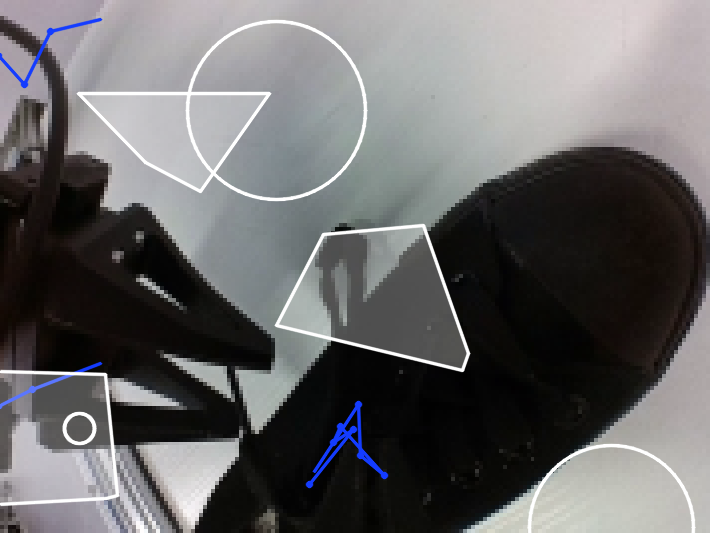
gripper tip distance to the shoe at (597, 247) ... 3.0 inches
